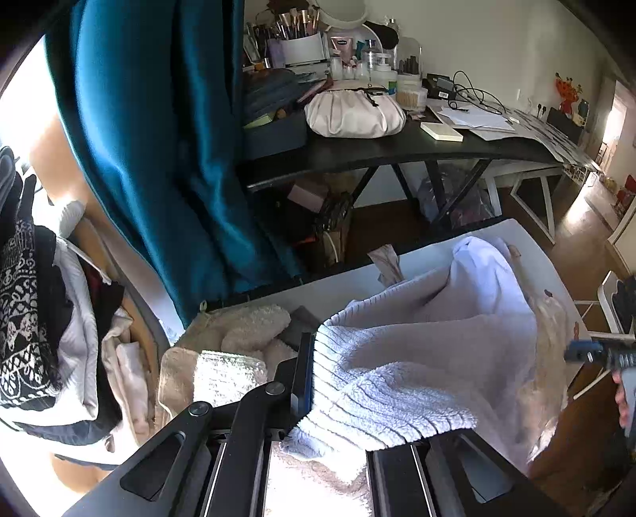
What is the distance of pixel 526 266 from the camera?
0.488 meters

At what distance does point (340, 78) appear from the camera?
53.1cm

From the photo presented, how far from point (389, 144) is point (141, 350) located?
59.0 centimetres

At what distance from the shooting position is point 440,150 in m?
0.434

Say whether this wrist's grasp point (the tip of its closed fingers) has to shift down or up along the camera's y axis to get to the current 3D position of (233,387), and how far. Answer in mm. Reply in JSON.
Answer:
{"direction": "down", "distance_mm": 88}

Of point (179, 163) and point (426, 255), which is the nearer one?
point (179, 163)

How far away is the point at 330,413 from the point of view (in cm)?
6.7

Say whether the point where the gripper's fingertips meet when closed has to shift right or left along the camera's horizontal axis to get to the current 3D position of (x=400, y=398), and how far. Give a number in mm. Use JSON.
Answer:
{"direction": "right", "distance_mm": 27}

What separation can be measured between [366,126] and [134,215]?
0.419 meters

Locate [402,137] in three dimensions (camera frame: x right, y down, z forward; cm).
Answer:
(18.8, -30.4, 46.1)

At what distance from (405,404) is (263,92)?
1.516 feet

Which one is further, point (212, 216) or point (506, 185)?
point (506, 185)

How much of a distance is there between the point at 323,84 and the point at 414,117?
0.953 ft

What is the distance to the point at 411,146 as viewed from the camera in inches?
17.33

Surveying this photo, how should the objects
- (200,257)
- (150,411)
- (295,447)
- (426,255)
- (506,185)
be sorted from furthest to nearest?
(506,185), (426,255), (200,257), (150,411), (295,447)

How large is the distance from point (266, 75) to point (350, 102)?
0.176 meters

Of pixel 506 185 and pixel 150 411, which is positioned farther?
pixel 506 185

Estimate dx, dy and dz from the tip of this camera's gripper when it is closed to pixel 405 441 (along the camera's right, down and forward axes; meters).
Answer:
(0.024, 0.011, -0.078)

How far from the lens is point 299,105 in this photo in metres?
0.414

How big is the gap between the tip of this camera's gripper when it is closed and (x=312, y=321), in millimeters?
323

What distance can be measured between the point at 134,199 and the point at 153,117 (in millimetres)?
84

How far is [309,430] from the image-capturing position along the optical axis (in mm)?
65

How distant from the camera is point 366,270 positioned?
519 millimetres

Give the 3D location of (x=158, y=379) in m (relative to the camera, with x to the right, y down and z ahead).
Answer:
(-0.241, 0.159, 0.287)

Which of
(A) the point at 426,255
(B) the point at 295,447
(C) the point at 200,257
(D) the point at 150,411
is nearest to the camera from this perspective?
(B) the point at 295,447

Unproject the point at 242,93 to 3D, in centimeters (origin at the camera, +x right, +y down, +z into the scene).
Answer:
(-12.5, -30.1, 31.3)

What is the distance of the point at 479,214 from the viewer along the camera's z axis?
0.923 metres
